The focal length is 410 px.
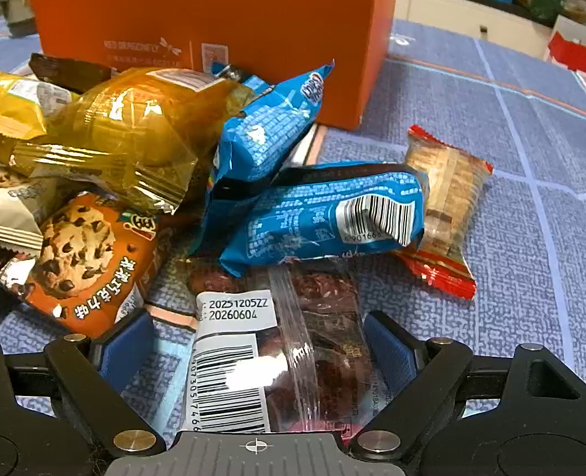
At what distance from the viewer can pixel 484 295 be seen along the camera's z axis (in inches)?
7.08

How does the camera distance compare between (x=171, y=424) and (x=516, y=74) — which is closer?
(x=171, y=424)

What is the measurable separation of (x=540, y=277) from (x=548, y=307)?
19 millimetres

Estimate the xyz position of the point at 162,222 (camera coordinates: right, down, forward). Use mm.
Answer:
(-56, -7, 172)

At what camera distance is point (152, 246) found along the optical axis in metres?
0.165

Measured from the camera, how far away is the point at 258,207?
15.9 centimetres

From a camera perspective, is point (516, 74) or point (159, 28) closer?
point (159, 28)

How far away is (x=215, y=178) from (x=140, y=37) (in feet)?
0.596

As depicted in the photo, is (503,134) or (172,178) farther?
(503,134)

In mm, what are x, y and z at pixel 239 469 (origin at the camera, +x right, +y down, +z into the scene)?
(-7, 33, 52)

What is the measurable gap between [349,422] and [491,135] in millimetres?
246

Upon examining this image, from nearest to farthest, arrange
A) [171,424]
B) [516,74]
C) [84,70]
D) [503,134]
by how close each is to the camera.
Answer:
1. [171,424]
2. [84,70]
3. [503,134]
4. [516,74]

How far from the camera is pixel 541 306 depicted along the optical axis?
0.176 m

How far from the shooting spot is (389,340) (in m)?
0.113

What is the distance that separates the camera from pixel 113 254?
6.05 inches

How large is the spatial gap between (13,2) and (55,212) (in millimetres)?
441

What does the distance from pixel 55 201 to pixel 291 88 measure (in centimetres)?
11.6

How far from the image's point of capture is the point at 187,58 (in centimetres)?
25.9

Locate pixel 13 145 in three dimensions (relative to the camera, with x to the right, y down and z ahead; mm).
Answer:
(-124, -41, 151)

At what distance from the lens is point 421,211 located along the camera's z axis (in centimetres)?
14.3

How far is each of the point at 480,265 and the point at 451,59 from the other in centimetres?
28.7

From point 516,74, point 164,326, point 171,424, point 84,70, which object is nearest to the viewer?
point 171,424

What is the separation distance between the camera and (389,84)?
32.3 centimetres
